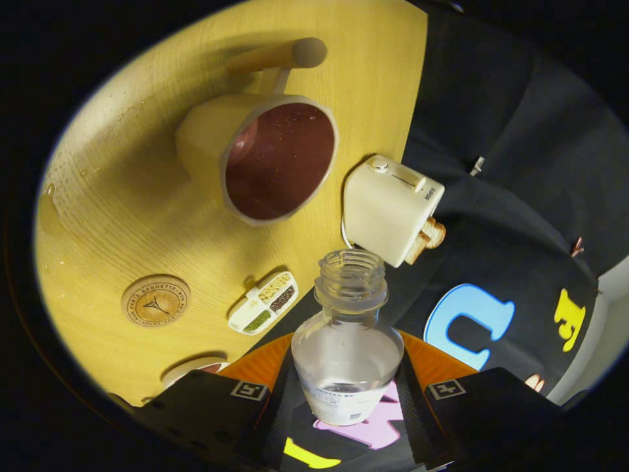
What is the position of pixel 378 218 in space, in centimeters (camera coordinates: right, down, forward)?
(11.3, -3.6, 36.9)

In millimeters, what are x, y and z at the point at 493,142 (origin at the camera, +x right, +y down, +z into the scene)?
(741, -488, 596)

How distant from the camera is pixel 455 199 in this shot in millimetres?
773

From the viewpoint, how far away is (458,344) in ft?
1.468

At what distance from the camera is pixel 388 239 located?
39.3cm

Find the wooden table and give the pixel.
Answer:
[122, 196]

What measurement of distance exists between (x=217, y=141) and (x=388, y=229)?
345 mm

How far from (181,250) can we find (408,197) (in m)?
0.336

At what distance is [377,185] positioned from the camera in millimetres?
347

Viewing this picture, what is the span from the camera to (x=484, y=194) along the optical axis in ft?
2.409

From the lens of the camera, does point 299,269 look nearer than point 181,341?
No

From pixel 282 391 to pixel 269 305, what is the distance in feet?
1.114

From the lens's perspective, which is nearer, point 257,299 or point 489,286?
point 257,299

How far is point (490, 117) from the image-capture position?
20.66 inches

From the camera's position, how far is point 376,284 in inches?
3.49

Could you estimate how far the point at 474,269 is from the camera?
57.1cm

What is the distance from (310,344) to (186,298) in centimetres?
22.9

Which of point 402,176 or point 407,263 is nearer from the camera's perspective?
point 402,176
